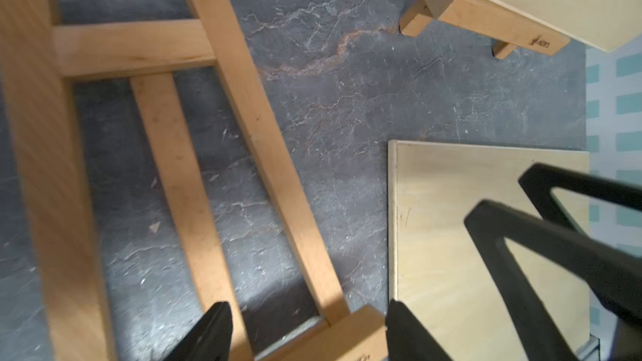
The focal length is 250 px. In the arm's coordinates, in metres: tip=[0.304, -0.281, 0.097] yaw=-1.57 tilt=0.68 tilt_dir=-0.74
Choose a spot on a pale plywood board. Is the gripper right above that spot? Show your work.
Pale plywood board: pixel (442, 176)
Spot straight below the gripper: (249, 258)
Offset right in the image ≈ 0.184 m
Offset up in the image ≈ 0.051 m
Image right, in the arm's axes = (cos(yaw), sin(yaw)) = (cos(-1.57), sin(-1.57)) = (0.001, -1.000)
Image up, in the arm's axes = (-sin(yaw), cos(yaw)) = (1.000, 0.001)
Move = offset right · image right + offset up · image up = 0.184 · (0.001, -1.000) + 0.051 · (1.000, 0.001) = (0.051, -0.184) m
Goal = tip + move = (0.304, -0.281) + (0.051, -0.184) = (0.355, -0.465) m
Length of the move = √(0.051² + (-0.184)²) = 0.191 m
Lined up (within 0.02 m)? 0.191 ≥ 0.02, so no
